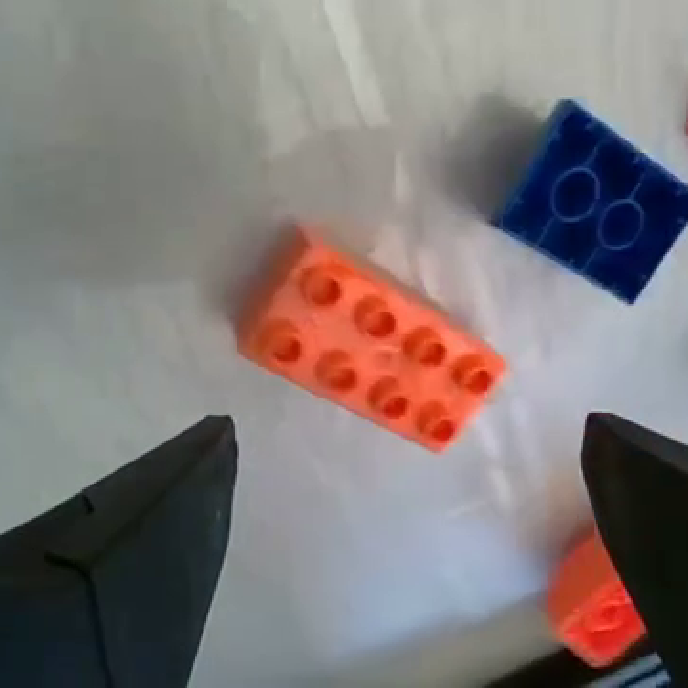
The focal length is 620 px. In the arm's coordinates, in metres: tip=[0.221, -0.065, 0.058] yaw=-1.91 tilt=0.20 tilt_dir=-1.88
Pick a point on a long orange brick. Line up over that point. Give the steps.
Long orange brick: at (371, 360)
Spot straight below the gripper: (351, 354)
Error right in the image ≈ 0.005 m
Error up in the image ≈ -0.002 m
Image right, in the arm's axes = (cos(yaw), sin(yaw)) = (cos(-1.91), sin(-1.91)) = (-0.333, -0.943)
Image up, in the arm's axes = (-sin(yaw), cos(yaw)) = (0.943, -0.333)
Move = error right · image right + error up · image up = 0.005 · (-0.333, -0.943) + (-0.002) · (0.943, -0.333) = (-0.004, -0.004) m
Goal = tip + move = (0.221, -0.065) + (-0.004, -0.004) = (0.217, -0.069) m
Distance to move = √((-0.004)² + (-0.004)²) = 0.006 m
Lined up to begin with (within 0.02 m)? 0.006 < 0.02, so yes
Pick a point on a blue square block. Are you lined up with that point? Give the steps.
Blue square block: at (599, 201)
Spot straight below the gripper: (351, 354)
Error right in the image ≈ 0.061 m
Error up in the image ≈ 0.035 m
Image right, in the arm's axes = (cos(yaw), sin(yaw)) = (cos(-1.91), sin(-1.91)) = (-0.333, -0.943)
Image up, in the arm's axes = (-sin(yaw), cos(yaw)) = (0.943, -0.333)
Move = error right · image right + error up · image up = 0.061 · (-0.333, -0.943) + 0.035 · (0.943, -0.333) = (0.013, -0.069) m
Goal = tip + move = (0.221, -0.065) + (0.013, -0.069) = (0.234, -0.134) m
Distance to move = √(0.013² + (-0.069)²) = 0.070 m
Lined up (within 0.02 m)? 0.070 ≥ 0.02, so no
